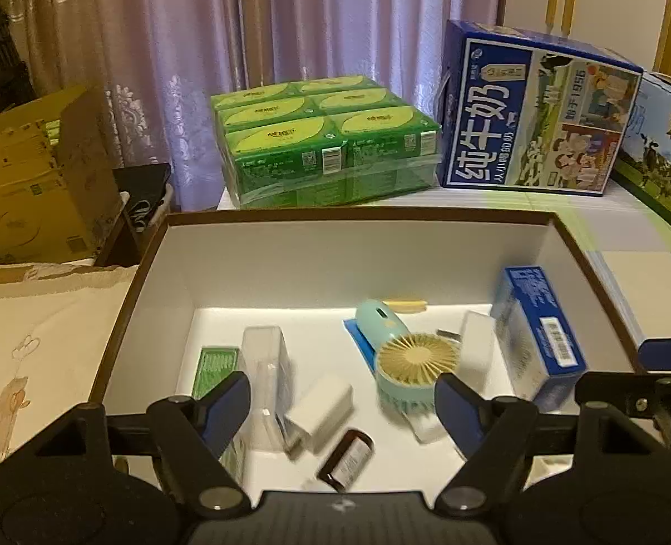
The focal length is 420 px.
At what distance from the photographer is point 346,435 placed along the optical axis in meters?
0.284

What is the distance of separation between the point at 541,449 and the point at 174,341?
319mm

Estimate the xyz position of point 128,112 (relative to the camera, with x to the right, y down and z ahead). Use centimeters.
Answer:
(-81.8, -63.2, 140.3)

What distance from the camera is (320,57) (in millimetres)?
1352

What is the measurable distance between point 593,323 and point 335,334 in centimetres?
22.8

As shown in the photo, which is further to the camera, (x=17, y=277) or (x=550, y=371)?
(x=17, y=277)

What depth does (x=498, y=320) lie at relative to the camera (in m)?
0.369

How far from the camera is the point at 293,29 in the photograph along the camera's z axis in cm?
122.7

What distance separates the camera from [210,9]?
1.179 meters

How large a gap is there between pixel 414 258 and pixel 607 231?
35.1 centimetres

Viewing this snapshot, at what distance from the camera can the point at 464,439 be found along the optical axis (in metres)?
0.106

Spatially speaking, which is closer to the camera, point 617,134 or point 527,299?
point 527,299

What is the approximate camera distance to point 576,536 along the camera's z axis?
4.4 centimetres

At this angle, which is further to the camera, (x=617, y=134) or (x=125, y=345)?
(x=617, y=134)

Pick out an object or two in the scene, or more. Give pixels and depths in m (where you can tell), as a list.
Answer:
- small brown bottle [348,459]: 0.273 m
- blue carton [540,337]: 0.295 m
- white plug adapter [476,340]: 0.318 m
- green packet [215,367]
- teal hand fan [412,365]: 0.288 m
- white block [320,412]: 0.282 m

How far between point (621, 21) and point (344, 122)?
2.259ft

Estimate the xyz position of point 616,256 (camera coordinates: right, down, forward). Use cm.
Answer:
(37.6, -2.2, 46.3)

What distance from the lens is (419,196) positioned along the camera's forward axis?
551 mm
